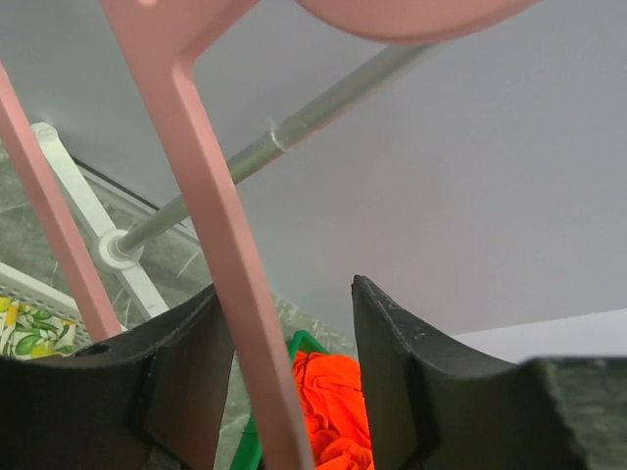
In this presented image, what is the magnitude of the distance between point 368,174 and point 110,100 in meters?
0.325

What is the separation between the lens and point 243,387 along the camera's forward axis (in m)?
0.627

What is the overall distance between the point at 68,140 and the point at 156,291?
236 millimetres

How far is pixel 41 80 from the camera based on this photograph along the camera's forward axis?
43.4 cm

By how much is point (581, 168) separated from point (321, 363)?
0.491 meters

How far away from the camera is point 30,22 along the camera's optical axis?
37.7 centimetres

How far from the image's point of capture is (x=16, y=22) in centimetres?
37.8

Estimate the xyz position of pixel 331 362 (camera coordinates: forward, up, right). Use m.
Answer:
(0.693, -0.227, 0.035)

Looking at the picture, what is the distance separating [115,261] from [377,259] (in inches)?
15.45

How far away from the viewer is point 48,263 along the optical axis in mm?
464

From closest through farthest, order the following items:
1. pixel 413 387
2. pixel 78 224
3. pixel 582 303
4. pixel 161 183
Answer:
1. pixel 413 387
2. pixel 78 224
3. pixel 161 183
4. pixel 582 303

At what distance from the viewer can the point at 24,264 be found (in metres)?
0.444

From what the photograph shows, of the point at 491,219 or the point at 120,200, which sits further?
the point at 120,200

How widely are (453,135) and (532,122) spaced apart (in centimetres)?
8.1

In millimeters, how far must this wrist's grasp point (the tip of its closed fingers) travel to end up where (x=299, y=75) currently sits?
306

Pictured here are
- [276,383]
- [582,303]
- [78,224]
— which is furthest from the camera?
[582,303]

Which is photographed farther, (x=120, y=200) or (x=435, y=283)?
(x=435, y=283)

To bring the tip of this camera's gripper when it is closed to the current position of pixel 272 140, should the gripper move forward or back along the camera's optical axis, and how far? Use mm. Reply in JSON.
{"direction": "forward", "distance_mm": 148}

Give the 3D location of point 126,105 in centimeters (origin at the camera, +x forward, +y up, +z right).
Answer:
(45.2, 15.7, -22.0)

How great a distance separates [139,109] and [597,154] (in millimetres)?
530

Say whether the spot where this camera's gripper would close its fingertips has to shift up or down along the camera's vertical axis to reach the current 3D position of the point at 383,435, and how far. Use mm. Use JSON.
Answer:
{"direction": "down", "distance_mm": 28}

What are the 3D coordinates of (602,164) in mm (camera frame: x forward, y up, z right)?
(434, 83, 332)

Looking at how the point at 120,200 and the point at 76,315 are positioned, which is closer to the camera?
the point at 76,315

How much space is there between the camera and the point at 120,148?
51.4 cm

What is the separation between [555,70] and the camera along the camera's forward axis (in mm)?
358

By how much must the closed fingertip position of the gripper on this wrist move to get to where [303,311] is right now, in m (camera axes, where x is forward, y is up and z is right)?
(0.658, -0.139, -0.013)

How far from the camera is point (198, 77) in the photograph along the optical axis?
41.0 centimetres
